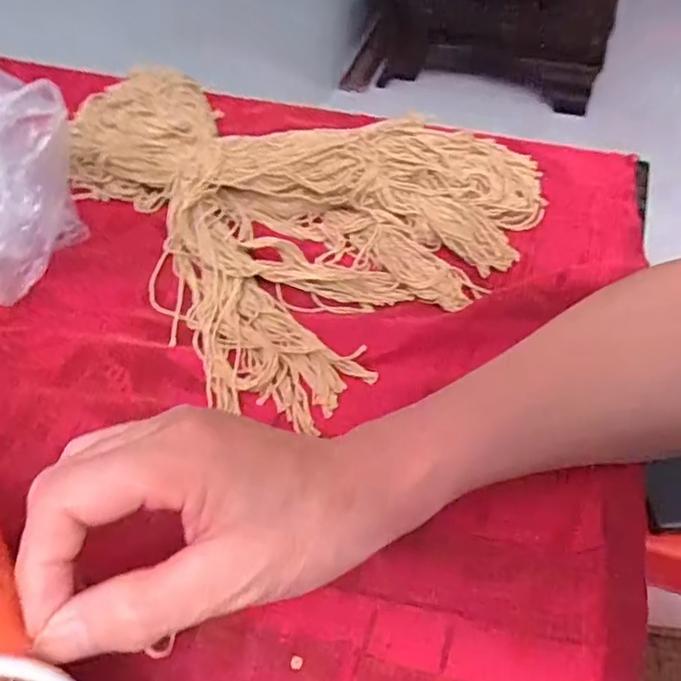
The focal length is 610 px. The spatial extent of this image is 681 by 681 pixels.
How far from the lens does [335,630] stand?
0.290 m

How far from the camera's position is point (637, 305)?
33.0 centimetres

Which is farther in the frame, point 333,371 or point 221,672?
point 333,371

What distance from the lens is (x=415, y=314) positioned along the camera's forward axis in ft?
1.319

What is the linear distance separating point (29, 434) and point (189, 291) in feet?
0.451

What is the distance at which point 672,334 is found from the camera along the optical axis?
0.310 meters

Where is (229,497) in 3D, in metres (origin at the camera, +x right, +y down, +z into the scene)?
(-0.041, 0.058, 0.225)

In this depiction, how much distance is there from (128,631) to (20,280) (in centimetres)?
29.5

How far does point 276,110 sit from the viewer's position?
0.590m

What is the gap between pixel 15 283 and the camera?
0.423 m

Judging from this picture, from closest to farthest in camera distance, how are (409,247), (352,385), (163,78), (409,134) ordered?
(352,385) → (409,247) → (409,134) → (163,78)

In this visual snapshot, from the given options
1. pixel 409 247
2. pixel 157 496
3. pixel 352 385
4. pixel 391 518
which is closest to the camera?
pixel 157 496

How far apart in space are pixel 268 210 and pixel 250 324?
0.117 m

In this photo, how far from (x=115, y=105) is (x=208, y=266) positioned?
187 mm

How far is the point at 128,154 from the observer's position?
481mm

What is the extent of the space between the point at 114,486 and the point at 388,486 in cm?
10.9

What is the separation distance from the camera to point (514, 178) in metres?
0.469

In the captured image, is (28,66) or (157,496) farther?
(28,66)

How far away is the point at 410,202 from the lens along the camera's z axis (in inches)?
17.63

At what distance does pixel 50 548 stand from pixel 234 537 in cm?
6.4

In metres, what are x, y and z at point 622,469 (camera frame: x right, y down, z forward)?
(0.150, 0.068, 0.323)

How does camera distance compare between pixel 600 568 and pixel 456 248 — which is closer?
pixel 600 568

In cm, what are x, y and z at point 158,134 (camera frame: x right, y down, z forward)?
(-14.1, -16.0, 47.3)
